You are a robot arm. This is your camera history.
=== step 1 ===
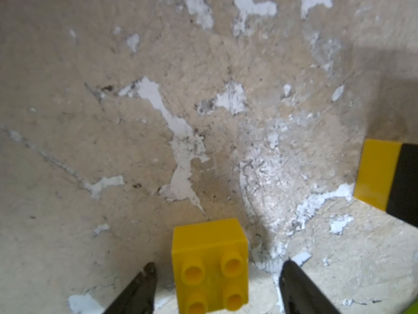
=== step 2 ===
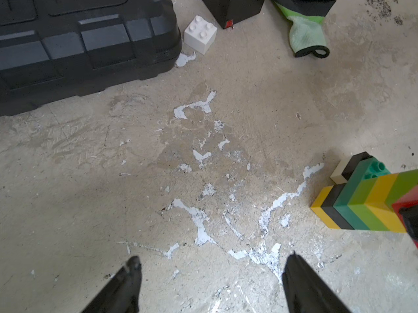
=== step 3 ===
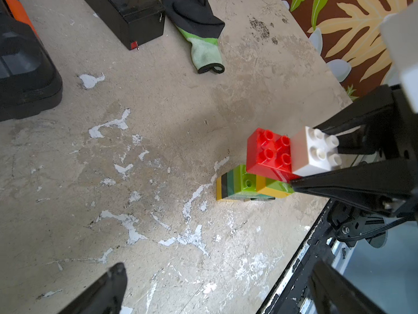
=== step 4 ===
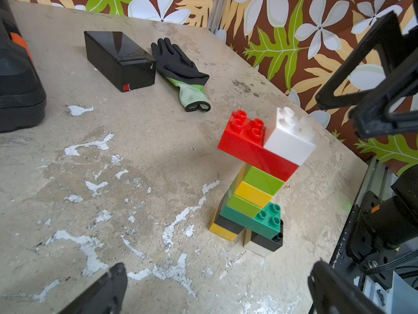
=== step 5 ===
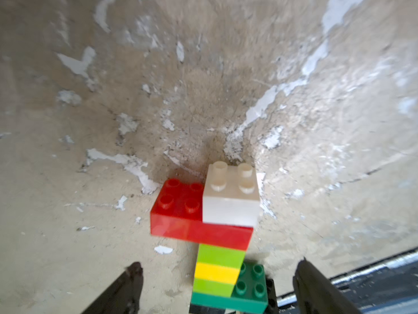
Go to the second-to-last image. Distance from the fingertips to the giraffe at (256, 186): 9 cm.
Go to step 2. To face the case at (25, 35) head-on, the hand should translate 15 cm to the left and 8 cm up.
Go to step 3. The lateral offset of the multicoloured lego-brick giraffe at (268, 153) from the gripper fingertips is 4 cm to the right.
